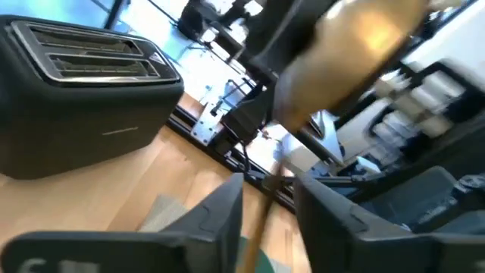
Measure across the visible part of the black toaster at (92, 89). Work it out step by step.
Actual span ≈ 20.7 cm
Opposite edges: (92, 27), (92, 164)
Apparent span = 164 - 27 = 137 px
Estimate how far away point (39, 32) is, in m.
0.277
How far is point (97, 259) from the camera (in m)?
0.036
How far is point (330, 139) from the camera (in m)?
1.150
